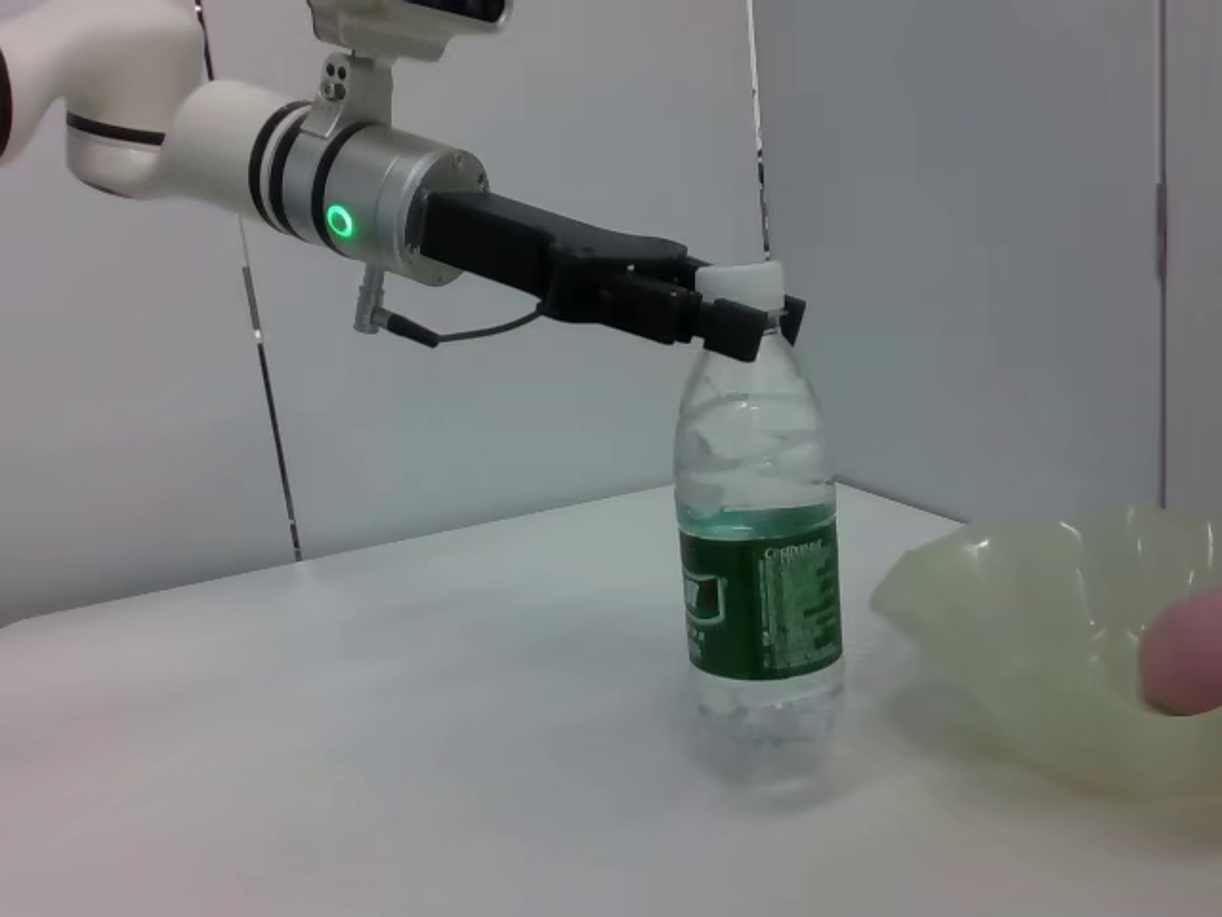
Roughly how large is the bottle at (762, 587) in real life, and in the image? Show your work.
True size ~ 20.6 cm
Edge pixels: (736, 269), (779, 788)
Size in pixels = sqrt((779 - 736)**2 + (788 - 269)**2) = 521 px
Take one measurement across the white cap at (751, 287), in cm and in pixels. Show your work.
True size ~ 3.3 cm
Edge pixels: (695, 287), (783, 287)
Size in pixels = 783 - 695 = 88 px
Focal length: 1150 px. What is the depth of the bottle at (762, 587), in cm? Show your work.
Depth = focal length * true size / size in pixels = 1150 * 20.6 / 521 = 45.5 cm
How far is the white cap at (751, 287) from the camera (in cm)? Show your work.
Depth = focal length * true size / size in pixels = 1150 * 3.3 / 88 = 43.1 cm
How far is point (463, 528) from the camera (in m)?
0.885
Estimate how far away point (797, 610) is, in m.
0.447
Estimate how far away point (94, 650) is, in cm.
69.1
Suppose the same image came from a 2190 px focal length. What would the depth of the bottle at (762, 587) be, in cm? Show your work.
Depth = focal length * true size / size in pixels = 2190 * 20.6 / 521 = 86.6 cm
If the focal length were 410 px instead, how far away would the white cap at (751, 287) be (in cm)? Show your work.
Depth = focal length * true size / size in pixels = 410 * 3.3 / 88 = 15.4 cm
